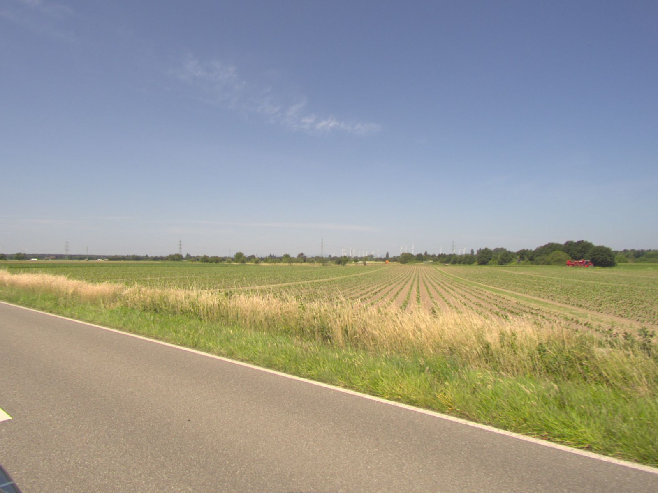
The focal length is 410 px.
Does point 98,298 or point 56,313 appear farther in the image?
point 98,298

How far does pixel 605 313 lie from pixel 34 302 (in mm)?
24201

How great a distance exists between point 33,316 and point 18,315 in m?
0.44

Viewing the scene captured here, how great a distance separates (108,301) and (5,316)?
3545mm

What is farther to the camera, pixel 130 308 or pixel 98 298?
pixel 98 298

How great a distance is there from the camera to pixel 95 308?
11388 millimetres

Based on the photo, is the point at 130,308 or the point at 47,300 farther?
the point at 47,300

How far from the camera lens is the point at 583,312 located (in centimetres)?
2061

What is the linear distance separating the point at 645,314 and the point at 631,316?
608 mm

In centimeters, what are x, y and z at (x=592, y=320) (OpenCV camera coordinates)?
(1050, 288, 1734)

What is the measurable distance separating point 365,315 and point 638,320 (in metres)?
11.7

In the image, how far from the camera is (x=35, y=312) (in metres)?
10.9

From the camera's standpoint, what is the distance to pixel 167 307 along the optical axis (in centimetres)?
1082

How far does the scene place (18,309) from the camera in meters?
11.7

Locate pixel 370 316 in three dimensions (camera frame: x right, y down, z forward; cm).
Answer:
(141, 238, 1463)

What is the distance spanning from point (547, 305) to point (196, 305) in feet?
70.1

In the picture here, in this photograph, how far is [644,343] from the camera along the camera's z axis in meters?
10.4

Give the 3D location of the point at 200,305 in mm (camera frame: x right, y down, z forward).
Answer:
(-3339, 1488, 10333)

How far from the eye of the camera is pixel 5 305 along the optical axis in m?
12.4

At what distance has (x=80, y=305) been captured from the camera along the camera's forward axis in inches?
480

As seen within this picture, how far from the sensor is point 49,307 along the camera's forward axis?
11431 mm

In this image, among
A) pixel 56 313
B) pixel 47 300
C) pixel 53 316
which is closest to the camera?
pixel 53 316

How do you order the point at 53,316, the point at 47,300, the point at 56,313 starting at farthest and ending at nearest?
the point at 47,300 → the point at 56,313 → the point at 53,316
